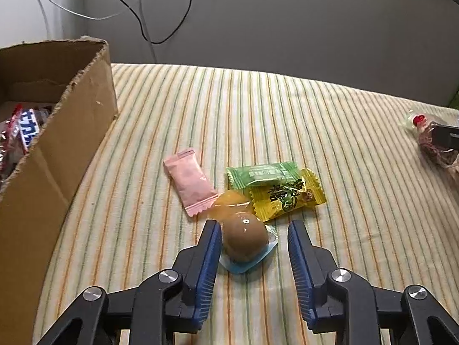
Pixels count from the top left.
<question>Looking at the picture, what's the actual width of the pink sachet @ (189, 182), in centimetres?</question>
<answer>2.2</answer>
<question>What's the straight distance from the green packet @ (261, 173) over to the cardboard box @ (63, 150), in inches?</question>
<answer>4.9</answer>
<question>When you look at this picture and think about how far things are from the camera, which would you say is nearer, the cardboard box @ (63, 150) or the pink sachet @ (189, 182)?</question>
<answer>cardboard box</answer>
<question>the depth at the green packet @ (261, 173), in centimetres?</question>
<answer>16.9</answer>
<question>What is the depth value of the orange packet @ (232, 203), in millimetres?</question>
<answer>150</answer>
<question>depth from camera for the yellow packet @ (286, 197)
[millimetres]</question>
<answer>160</answer>
